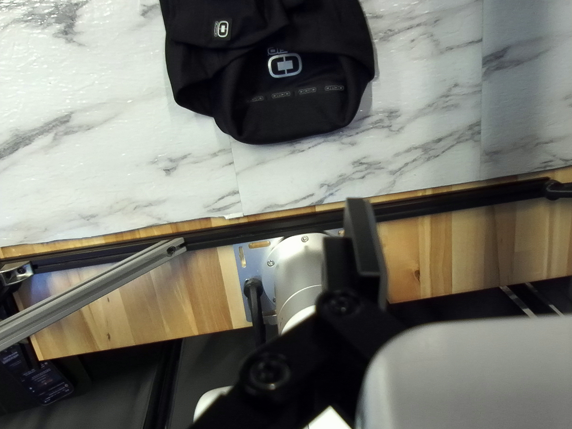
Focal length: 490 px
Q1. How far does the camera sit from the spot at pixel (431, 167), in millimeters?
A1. about 604 millimeters

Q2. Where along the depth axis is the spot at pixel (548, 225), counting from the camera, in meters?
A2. about 0.652 meters

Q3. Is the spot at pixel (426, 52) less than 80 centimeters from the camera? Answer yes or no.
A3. yes

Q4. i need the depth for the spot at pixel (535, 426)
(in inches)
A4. about 2.4 inches

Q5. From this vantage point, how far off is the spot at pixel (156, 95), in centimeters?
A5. about 54.9 centimeters

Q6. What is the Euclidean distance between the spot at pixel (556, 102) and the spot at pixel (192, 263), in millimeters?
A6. about 498 millimeters

